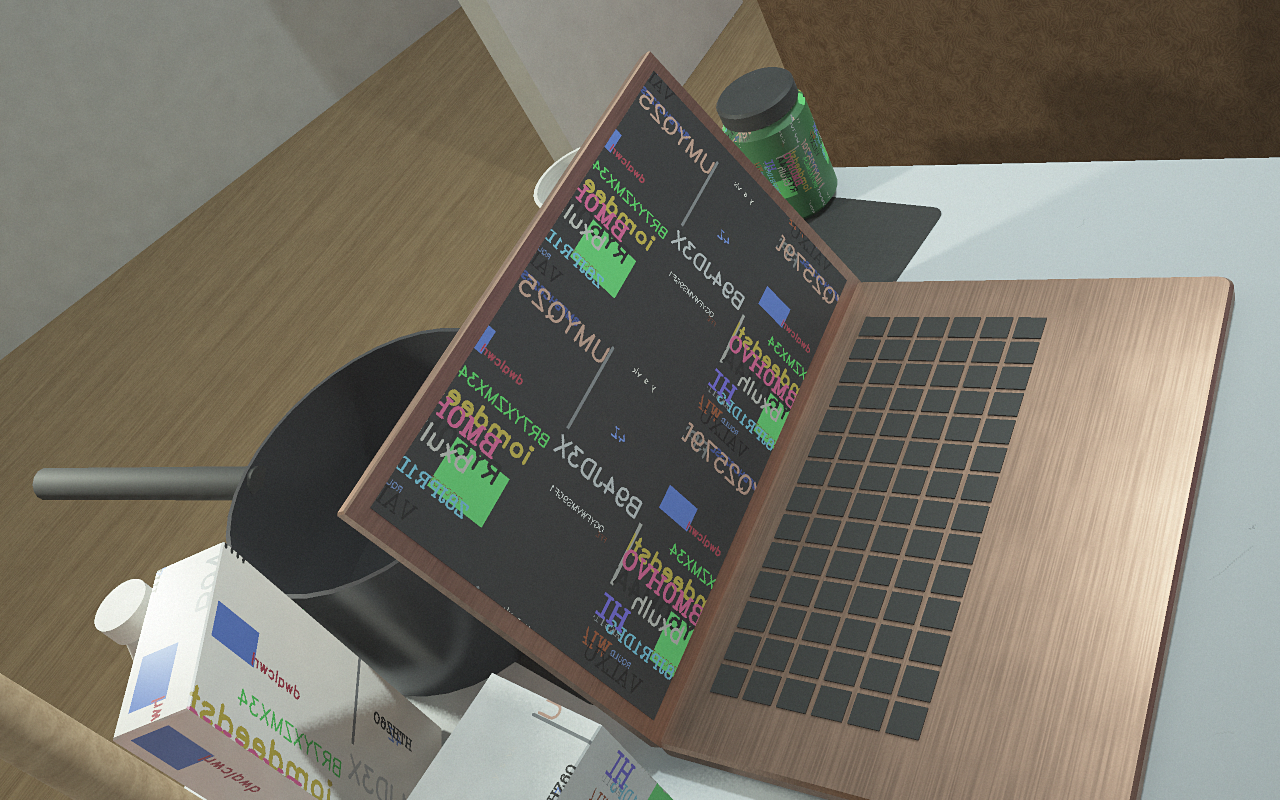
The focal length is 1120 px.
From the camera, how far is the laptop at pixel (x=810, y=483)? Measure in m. 0.632
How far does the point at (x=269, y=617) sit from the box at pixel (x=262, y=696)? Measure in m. 0.042
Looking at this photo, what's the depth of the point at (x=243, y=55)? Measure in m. 3.534
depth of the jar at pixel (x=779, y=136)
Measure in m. 0.764
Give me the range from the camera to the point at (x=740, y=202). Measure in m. 0.673
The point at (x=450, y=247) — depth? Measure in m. 2.757
